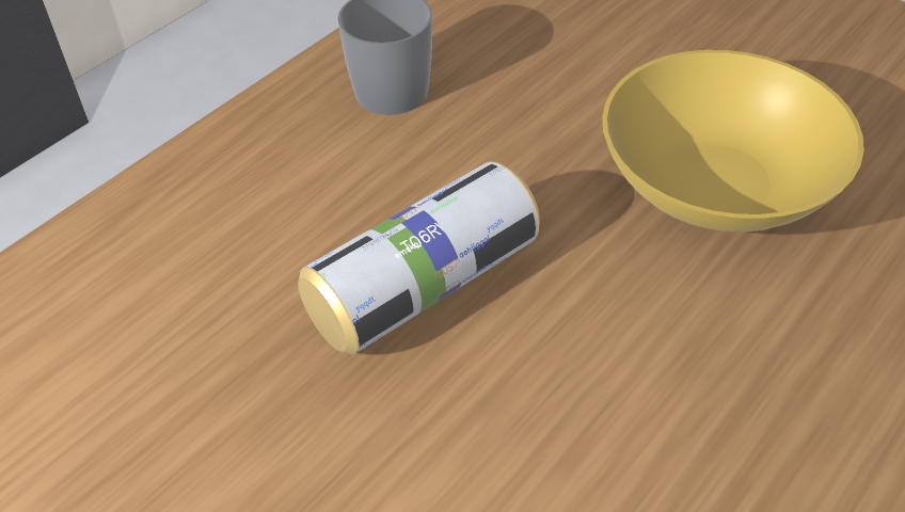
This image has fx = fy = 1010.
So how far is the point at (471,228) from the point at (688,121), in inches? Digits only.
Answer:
7.6
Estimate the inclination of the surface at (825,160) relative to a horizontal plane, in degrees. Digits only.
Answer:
52
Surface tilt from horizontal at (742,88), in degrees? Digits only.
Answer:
56
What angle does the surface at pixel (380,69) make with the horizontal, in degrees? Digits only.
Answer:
87
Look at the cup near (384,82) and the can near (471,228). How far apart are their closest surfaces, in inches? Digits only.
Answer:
4.0
